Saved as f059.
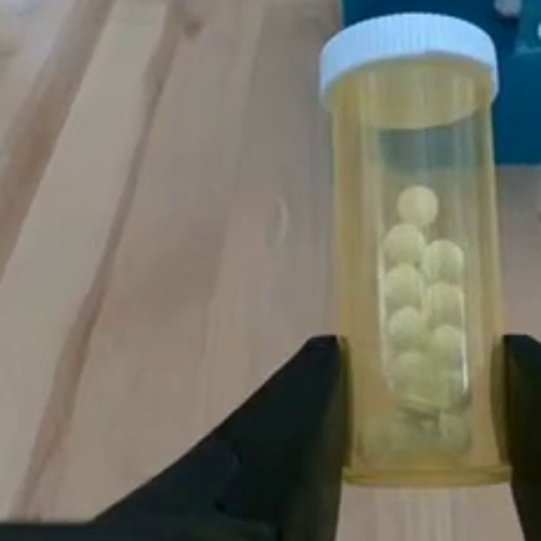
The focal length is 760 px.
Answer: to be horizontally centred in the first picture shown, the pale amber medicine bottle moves left.
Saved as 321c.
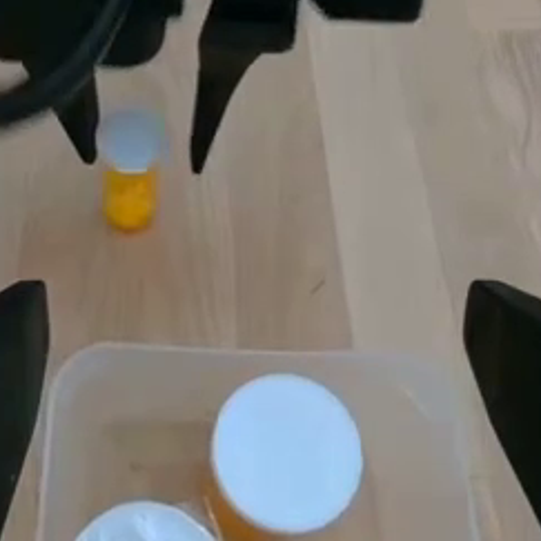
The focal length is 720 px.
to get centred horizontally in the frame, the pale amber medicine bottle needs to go right.
